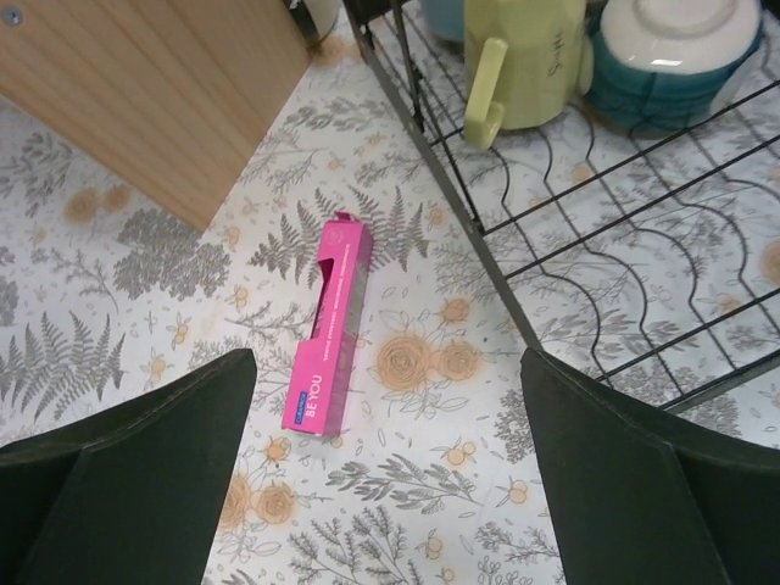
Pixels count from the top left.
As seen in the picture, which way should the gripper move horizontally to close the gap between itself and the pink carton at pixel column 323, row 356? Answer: Left.
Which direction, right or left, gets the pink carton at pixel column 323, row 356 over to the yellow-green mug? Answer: Right.
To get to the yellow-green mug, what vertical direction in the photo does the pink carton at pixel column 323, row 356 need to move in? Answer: Up.
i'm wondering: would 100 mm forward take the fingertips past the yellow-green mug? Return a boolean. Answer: False
